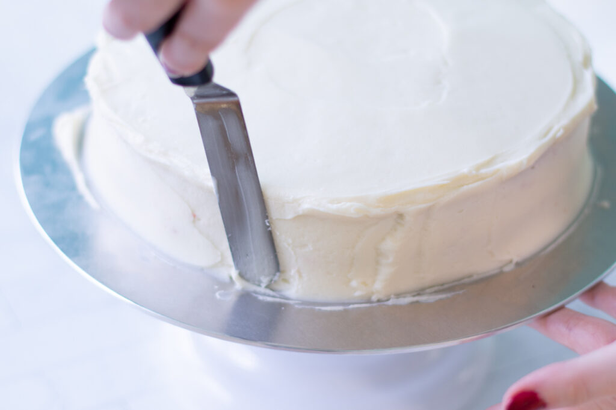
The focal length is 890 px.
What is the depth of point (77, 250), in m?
0.517
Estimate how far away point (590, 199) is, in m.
0.553
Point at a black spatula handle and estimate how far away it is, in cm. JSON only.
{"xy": [156, 47], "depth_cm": 37.3}
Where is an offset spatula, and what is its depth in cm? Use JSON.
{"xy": [229, 169], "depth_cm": 45.8}
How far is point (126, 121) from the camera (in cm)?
50.6
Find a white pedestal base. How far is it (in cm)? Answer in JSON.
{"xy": [343, 379], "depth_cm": 54.1}
